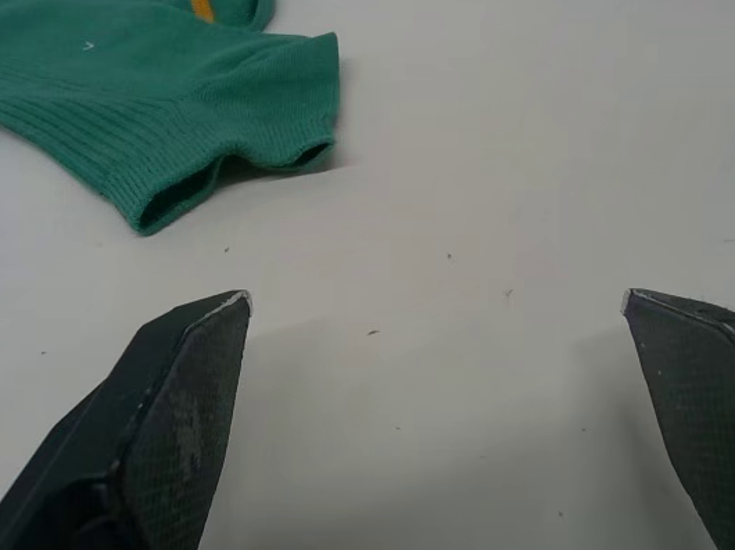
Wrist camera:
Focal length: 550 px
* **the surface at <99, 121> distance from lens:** 174 mm.
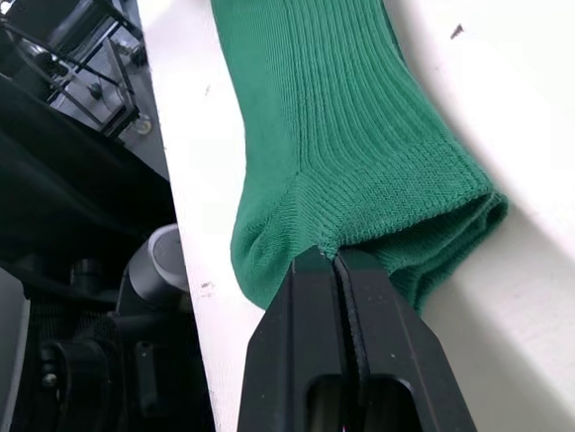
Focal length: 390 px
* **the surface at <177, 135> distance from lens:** 257 mm.
